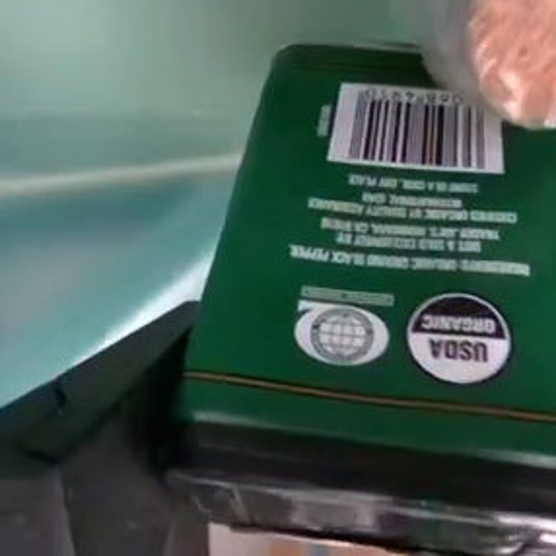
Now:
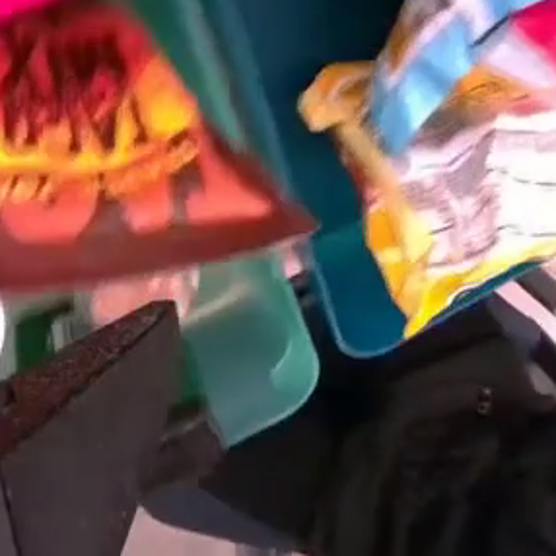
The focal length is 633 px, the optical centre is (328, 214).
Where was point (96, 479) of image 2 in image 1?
on the gripper
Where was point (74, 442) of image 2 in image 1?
on the gripper
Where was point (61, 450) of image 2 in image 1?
on the gripper
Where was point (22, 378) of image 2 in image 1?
on the gripper
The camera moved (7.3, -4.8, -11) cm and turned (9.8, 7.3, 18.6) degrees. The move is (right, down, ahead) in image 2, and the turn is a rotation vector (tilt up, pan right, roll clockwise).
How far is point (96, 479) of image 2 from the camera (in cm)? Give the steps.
Match in image 1: it moves with the camera, so can't triangulate
Estimated depth ≈ 7.8 cm
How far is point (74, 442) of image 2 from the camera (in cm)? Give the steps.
Match in image 1: it moves with the camera, so can't triangulate
Estimated depth ≈ 7.3 cm
